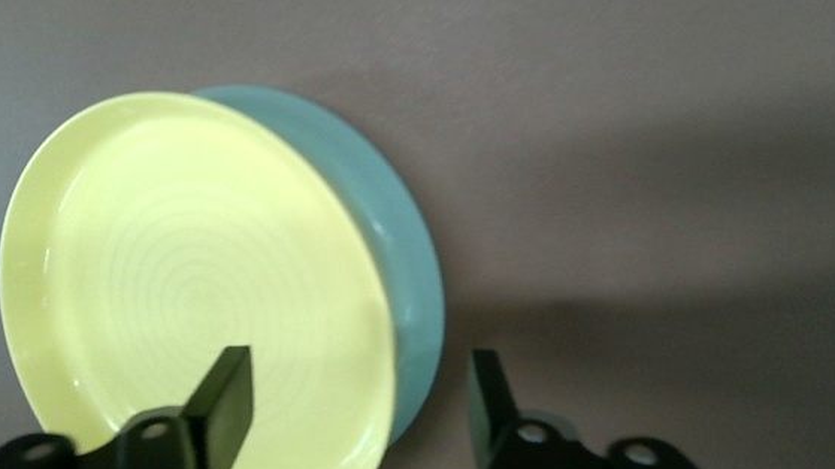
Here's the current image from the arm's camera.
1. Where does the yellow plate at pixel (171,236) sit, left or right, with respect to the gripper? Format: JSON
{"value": "left"}
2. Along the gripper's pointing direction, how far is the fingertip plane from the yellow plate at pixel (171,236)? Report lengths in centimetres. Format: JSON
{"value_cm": 7.7}
